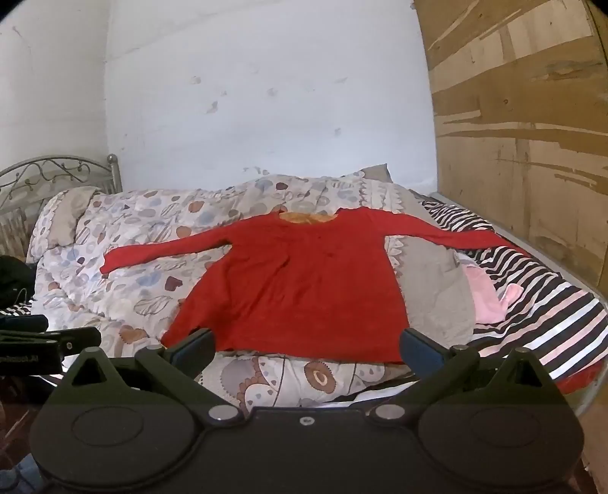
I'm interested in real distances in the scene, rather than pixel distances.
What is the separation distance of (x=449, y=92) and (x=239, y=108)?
126.2cm

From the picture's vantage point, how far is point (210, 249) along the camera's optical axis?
0.714 meters

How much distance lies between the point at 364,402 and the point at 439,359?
0.795 ft

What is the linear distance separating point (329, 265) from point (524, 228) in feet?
2.448

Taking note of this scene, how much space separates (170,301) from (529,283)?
0.643 metres

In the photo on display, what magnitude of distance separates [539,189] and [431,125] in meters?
1.081

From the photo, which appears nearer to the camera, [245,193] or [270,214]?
[270,214]

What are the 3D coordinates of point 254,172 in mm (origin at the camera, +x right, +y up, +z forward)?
(-345, 575, 1746)

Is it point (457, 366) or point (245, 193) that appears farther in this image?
point (245, 193)

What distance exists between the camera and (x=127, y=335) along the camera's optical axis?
0.393m

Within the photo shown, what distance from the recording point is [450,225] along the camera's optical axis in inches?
30.71

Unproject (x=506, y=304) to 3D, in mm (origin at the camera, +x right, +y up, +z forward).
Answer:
(333, -72, 389)

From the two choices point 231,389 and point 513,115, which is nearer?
point 231,389

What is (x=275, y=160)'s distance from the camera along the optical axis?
1708 millimetres

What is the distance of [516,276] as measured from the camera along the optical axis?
0.427 metres

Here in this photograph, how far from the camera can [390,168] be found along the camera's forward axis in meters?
1.650

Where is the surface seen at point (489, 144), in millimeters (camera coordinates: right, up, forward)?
(731, 470, 903)

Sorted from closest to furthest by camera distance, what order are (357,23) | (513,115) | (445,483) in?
(445,483) < (513,115) < (357,23)

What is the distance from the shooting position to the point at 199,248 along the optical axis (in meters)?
0.712

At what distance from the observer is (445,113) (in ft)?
4.199

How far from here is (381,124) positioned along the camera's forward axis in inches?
61.21

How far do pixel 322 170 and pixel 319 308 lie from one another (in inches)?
58.21

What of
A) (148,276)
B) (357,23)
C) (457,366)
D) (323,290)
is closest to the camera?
(457,366)
